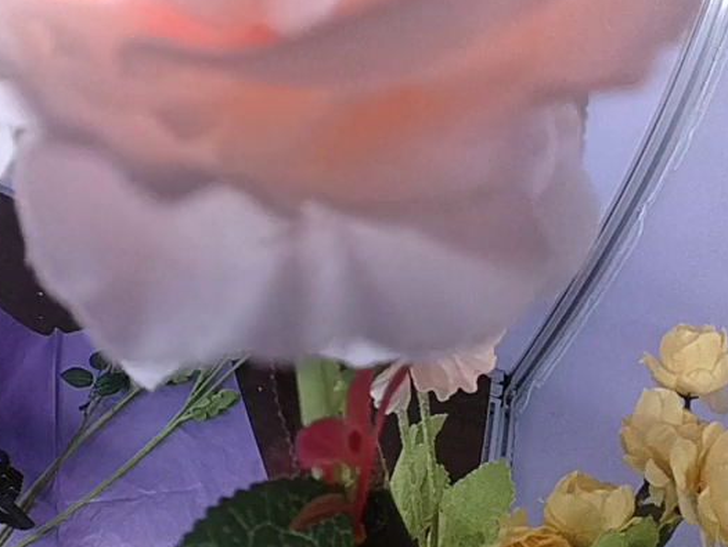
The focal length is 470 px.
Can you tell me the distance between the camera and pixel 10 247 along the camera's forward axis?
709 millimetres

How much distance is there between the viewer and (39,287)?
0.662 m

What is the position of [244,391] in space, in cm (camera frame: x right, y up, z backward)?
(-16.4, -16.4, -62.2)

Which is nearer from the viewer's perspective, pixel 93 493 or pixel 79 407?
pixel 93 493

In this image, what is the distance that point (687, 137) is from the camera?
1.349ft

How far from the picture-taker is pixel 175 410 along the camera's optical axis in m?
0.573

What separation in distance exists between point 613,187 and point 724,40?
0.760 feet

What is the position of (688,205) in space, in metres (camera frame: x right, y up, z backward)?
(0.332, 0.065, -0.397)

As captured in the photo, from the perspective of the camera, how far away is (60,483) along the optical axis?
44.9 cm

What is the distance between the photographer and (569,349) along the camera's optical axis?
610mm

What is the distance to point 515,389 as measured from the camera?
736 mm

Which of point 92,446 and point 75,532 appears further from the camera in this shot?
point 92,446

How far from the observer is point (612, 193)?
1.734ft

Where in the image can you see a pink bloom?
[306, 135]

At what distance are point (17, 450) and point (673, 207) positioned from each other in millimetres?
830

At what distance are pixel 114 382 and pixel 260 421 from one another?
0.204 metres

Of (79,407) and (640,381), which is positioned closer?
(640,381)

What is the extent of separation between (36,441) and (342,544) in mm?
607
